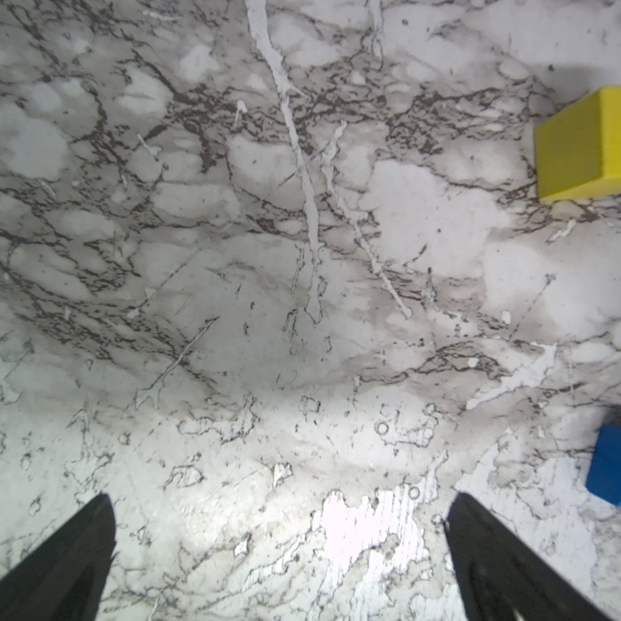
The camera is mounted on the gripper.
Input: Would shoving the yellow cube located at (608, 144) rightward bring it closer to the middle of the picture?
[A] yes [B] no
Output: [B]
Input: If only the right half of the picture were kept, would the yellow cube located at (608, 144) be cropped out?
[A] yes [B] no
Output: [B]
